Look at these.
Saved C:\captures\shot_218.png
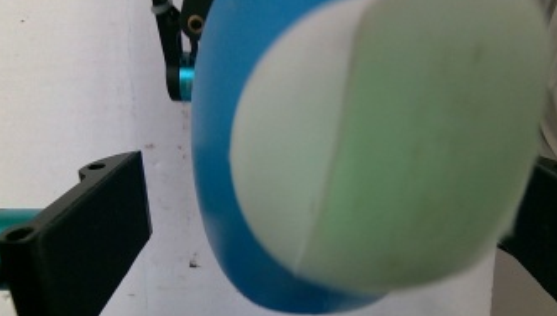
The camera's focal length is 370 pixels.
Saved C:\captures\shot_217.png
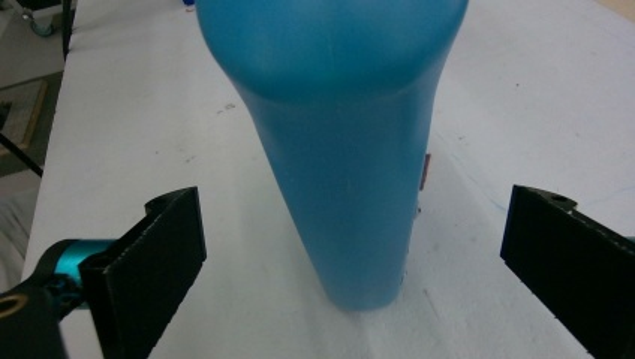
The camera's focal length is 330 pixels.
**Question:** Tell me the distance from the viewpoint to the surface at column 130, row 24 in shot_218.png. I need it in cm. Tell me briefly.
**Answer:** 27.8 centimeters or so.

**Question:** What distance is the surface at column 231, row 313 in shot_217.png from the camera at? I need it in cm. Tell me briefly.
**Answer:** Close to 18.4 centimeters.

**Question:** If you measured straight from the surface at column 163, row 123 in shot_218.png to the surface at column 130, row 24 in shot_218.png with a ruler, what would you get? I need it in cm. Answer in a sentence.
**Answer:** It comes to 7.8 centimeters.

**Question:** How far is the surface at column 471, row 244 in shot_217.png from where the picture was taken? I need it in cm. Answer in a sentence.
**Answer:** I'd say 18.8 centimeters.

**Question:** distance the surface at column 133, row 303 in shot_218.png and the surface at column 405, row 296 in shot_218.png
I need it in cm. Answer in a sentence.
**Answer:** It's about 22.8 centimeters.

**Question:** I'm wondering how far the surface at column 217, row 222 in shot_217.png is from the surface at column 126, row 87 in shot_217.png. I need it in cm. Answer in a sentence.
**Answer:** It comes to 19.5 centimeters.

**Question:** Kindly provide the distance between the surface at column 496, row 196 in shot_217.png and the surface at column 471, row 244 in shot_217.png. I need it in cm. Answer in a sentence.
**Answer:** It comes to 3.8 centimeters.

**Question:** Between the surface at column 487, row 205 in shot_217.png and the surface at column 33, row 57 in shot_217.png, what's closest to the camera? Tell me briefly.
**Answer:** Going with the surface at column 487, row 205 in shot_217.png.

